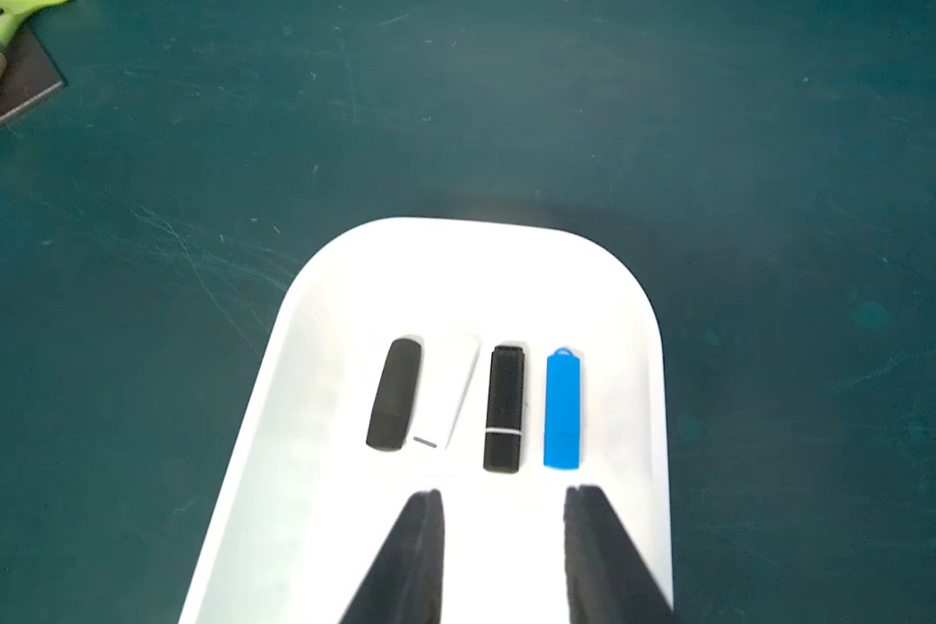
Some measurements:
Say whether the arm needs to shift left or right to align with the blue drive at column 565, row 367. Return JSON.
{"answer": "right"}

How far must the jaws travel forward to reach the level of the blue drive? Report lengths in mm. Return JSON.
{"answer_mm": 150}

